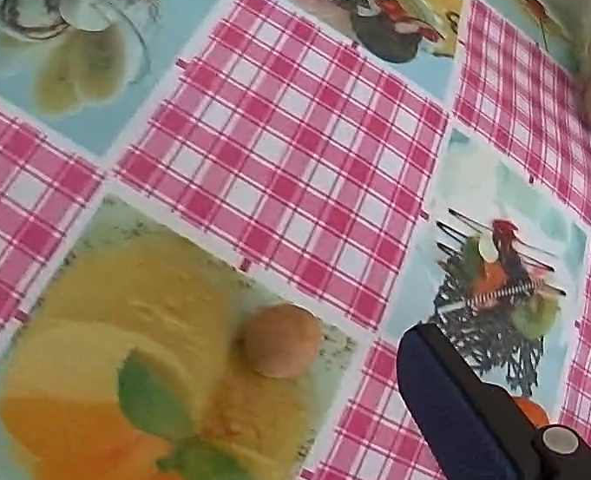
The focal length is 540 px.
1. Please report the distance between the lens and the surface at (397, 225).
Roughly 23.7 centimetres
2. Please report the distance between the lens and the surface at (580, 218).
Roughly 29.3 centimetres
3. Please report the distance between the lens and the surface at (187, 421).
Roughly 17.7 centimetres
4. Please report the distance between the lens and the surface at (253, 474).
Roughly 18.1 centimetres
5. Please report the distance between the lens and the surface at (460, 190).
Roughly 25.9 centimetres
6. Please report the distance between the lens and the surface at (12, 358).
Roughly 15.8 centimetres
